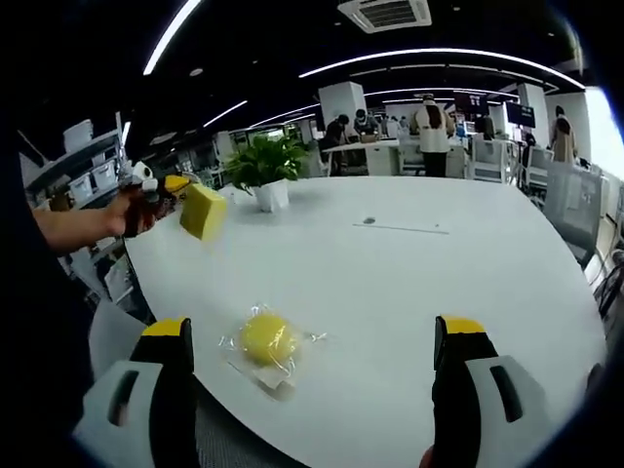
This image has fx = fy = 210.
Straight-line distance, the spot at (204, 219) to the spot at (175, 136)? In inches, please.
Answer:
~260.8 inches
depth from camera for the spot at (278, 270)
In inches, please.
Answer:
The depth is 19.1 inches.
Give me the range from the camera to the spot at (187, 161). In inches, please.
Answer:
The depth is 206.1 inches.
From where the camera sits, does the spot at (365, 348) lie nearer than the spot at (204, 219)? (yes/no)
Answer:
yes
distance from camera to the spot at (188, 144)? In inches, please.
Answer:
I'd estimate 201.9 inches.
